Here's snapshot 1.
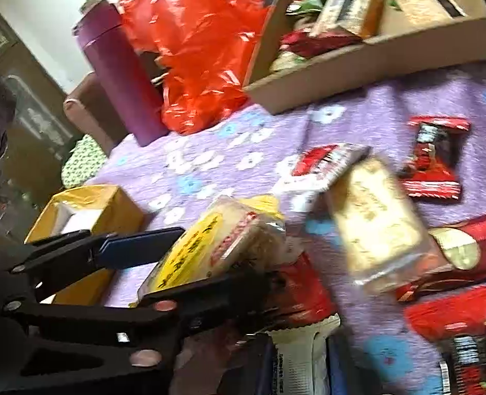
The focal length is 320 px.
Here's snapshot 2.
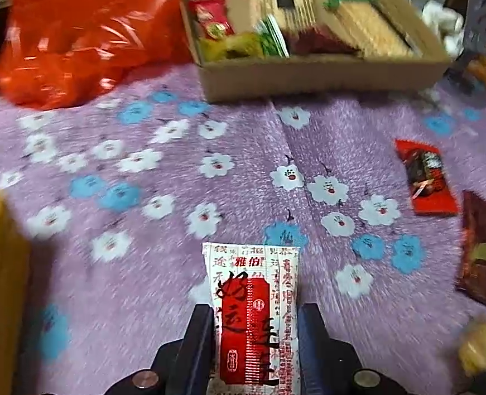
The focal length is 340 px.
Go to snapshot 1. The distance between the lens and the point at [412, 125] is 171 mm.
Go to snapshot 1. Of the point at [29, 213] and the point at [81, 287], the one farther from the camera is the point at [29, 213].
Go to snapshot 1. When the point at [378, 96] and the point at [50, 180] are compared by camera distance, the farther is the point at [50, 180].
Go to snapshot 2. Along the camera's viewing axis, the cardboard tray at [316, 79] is 231 mm out.
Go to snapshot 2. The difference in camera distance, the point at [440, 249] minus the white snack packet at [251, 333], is 75 mm.
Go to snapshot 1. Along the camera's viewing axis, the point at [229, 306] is 117 mm out.
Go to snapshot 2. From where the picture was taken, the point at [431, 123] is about 260 mm away.
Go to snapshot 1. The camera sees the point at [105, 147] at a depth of 1415 mm.
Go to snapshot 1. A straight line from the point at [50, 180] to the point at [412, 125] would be 3413 mm long.
